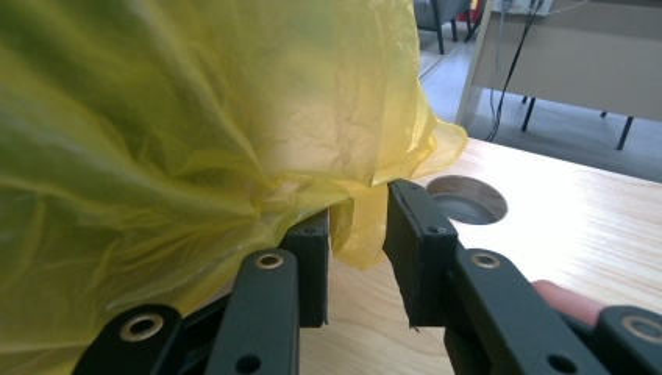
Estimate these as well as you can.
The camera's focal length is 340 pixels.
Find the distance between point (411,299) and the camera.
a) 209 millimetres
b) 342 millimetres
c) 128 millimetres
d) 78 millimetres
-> d
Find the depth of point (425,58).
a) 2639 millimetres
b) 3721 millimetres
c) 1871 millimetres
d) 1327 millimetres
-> a
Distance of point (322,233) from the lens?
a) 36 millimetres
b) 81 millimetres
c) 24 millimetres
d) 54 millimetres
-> b
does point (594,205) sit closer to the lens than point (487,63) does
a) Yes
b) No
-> a
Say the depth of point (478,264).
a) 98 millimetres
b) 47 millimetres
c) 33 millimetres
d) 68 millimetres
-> d
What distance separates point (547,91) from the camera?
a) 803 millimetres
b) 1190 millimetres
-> b
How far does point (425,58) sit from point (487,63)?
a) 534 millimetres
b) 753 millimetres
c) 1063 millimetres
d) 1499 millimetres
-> d
